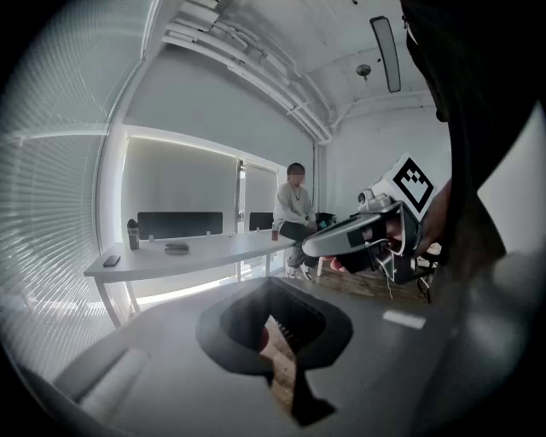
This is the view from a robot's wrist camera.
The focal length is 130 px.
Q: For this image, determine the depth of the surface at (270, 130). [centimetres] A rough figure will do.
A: The camera is 206 centimetres from the surface at (270, 130).
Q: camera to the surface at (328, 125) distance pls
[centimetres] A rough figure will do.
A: The camera is 288 centimetres from the surface at (328, 125).
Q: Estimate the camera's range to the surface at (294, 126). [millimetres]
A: Looks like 2671 millimetres.
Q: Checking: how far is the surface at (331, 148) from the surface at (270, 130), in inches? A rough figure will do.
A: About 86 inches, straight-line.
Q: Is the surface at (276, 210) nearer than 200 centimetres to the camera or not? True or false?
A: true
